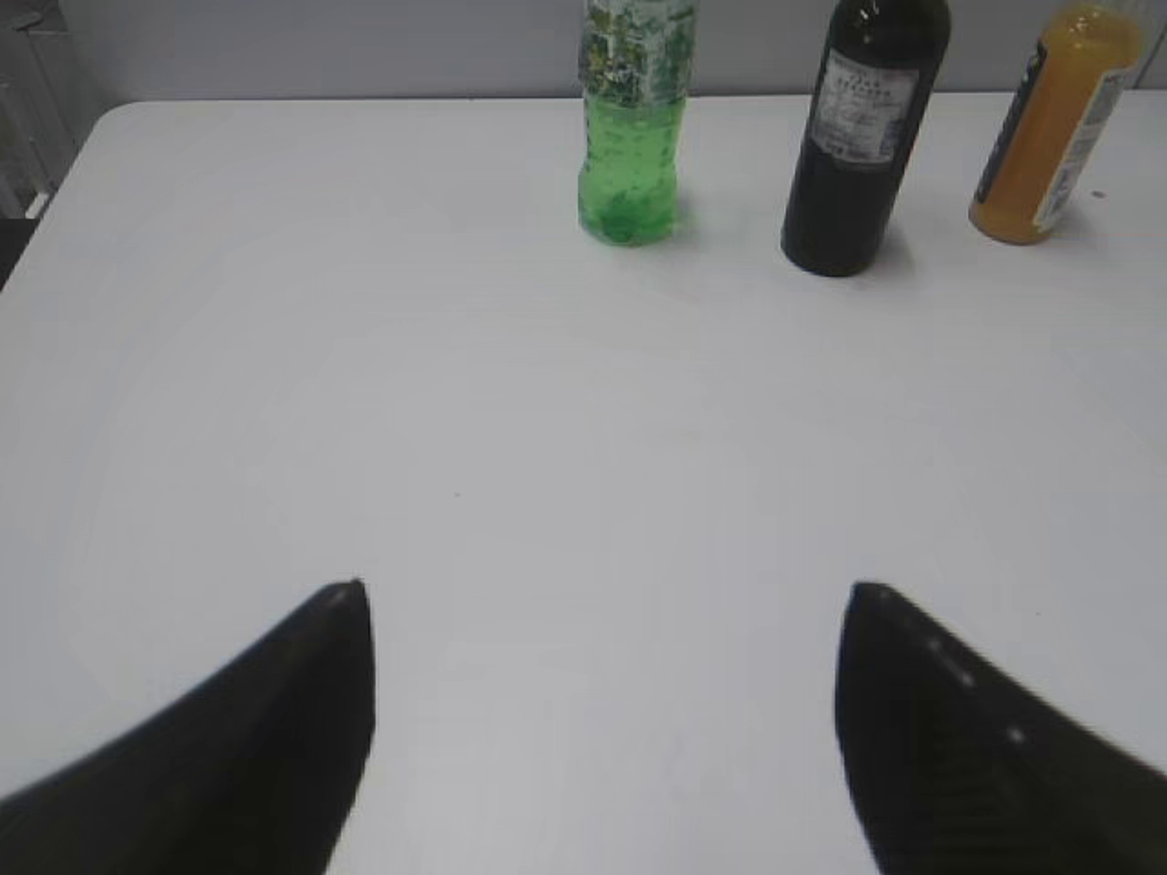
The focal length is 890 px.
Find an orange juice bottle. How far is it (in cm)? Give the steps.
Pixel: (1051, 130)
Opposite edges: (1014, 95), (1098, 139)
Span in pixels = √((1098 − 1014)² + (139 − 95)²) = 95 px
Physical span ≈ 5.0 cm
Distance from the camera = focal length × physical span ÷ span in pixels = 890 × 5.0 ÷ 95 = 46.8 cm
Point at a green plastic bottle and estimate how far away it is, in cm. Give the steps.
Pixel: (635, 130)
Opposite edges: (585, 118), (681, 125)
Span in pixels = √((681 − 585)² + (125 − 118)²) = 96 px
Physical span ≈ 5.3 cm
Distance from the camera = focal length × physical span ÷ span in pixels = 890 × 5.3 ÷ 96 = 49.1 cm
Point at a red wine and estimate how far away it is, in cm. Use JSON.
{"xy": [867, 137], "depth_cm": 44.6}
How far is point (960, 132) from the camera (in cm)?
63.1
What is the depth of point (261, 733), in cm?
8.4
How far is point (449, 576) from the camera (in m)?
0.361
